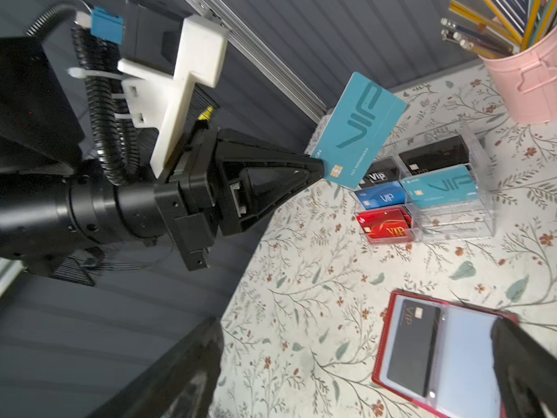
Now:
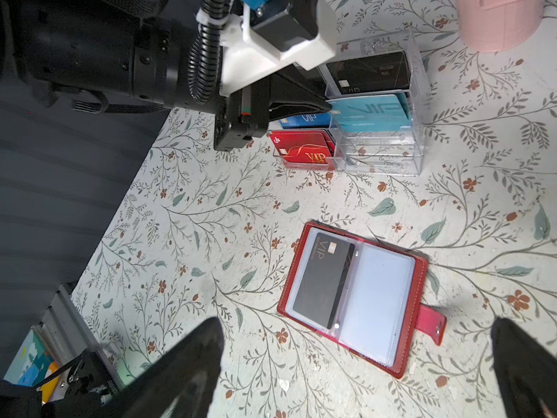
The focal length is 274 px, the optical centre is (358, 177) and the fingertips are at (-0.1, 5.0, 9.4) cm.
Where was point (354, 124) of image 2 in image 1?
[426, 199]
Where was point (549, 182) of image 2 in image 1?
out of view
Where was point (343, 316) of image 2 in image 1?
[437, 383]
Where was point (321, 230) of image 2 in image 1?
[406, 297]
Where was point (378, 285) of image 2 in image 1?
[469, 348]
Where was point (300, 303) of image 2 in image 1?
[393, 371]
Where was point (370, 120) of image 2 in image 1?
[441, 194]
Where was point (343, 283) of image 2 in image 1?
[433, 348]
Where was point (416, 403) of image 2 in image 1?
out of view
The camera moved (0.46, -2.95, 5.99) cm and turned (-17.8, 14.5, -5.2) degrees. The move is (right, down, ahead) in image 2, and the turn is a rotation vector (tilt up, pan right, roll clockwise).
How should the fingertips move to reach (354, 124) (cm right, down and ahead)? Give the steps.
Match in image 1: (426, 199)
Lens distortion: small
Without the rotation = (426, 199) rotated by (17.8, -14.5, 5.2) degrees = (357, 116)
Disparity in y = 116 - 124 = -8 px, too small to triangulate
Estimated depth: about 31.8 cm
Right of the camera: about -0.5 cm
Down from the camera: about -5.8 cm
From the fingertips = (right, down, depth) - fingertips = (-0.5, -5.8, 31.8) - (-0.1, 5.0, 9.4) = (-0.4, -10.8, 22.4) cm
Between the fingers? no
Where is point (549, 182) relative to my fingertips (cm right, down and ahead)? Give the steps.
Match in image 1: out of view, so can't triangulate
Estimated depth: about 25.3 cm
Right of the camera = (x - centre x) * depth / focal length = (549 - 358) * 25.3 / 274 = 17.6 cm
Down from the camera = (y - centre y) * depth / focal length = (182 - 177) * 25.3 / 274 = 0.5 cm
From the fingertips = (right, down, depth) - fingertips = (17.6, 0.5, 25.3) - (-0.1, 5.0, 9.4) = (17.7, -4.5, 15.9) cm
Between the fingers? no
